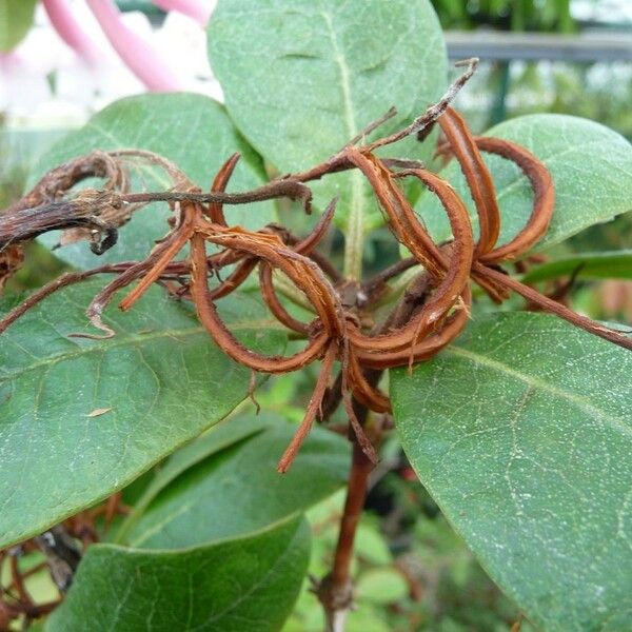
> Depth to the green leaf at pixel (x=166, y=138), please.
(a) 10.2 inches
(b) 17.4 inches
a
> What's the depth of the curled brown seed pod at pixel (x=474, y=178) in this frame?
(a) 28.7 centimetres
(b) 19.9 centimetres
b
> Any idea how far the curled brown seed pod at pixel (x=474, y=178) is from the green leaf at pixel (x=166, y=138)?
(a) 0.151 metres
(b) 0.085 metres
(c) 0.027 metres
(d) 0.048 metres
b
